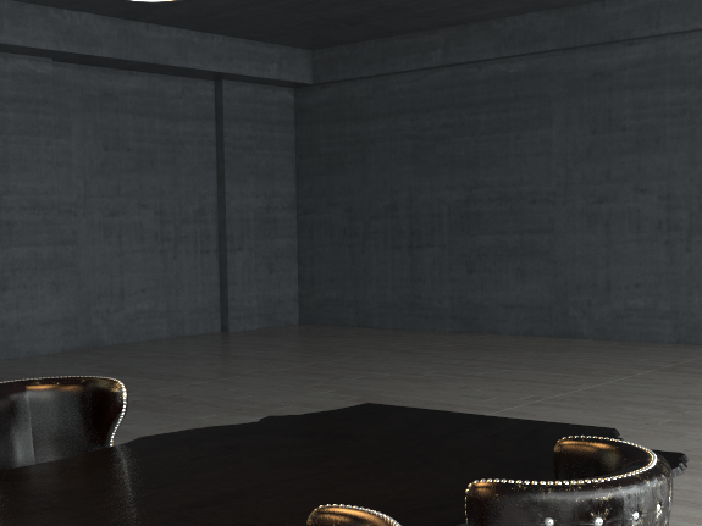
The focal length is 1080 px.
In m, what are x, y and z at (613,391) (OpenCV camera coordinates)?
(2.38, 1.17, 10.07)

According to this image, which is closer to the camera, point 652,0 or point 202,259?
point 652,0

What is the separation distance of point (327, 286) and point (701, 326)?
19.4 ft

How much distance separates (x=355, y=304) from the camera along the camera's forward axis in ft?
55.7

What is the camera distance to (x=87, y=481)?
102 inches

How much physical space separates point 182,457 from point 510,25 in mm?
12948

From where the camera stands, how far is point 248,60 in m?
16.0

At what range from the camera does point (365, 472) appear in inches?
105

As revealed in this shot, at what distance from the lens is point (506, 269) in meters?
15.4

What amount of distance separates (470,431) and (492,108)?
12.6 meters

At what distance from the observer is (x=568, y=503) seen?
5.91ft

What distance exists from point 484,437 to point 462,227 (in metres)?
12.7

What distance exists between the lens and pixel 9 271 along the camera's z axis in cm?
1329

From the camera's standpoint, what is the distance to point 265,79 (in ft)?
54.1

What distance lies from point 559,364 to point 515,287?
330 cm

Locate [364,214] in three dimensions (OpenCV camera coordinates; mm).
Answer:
(197, -747, 16826)

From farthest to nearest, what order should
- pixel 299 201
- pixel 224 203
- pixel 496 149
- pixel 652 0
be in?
pixel 299 201, pixel 224 203, pixel 496 149, pixel 652 0

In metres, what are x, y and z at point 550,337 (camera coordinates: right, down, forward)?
(2.69, 1.02, 14.98)

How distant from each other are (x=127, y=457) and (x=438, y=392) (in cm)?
740

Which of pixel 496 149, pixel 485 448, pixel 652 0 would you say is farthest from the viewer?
pixel 496 149

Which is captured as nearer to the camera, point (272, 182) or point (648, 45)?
point (648, 45)

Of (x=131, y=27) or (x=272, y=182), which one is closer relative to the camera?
(x=131, y=27)

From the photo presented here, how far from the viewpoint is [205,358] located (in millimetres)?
13087
